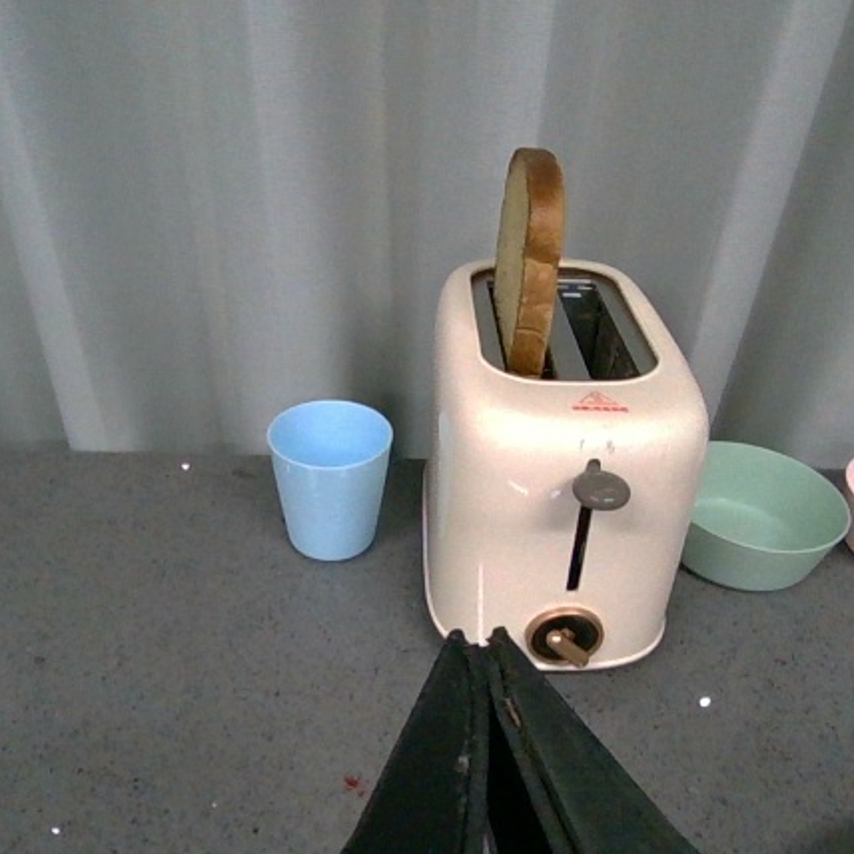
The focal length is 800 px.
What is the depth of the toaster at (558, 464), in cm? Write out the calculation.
True size ~ 12.7 cm
Opposite edges: (432, 455), (699, 475)
Apparent size = sqrt((699 - 432)**2 + (475 - 455)**2) = 268 px
Depth = focal length * true size / apparent size = 800 * 12.7 / 268 = 37.9 cm
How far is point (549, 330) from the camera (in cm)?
39.8
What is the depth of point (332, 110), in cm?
48.4
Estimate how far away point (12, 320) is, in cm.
59.1
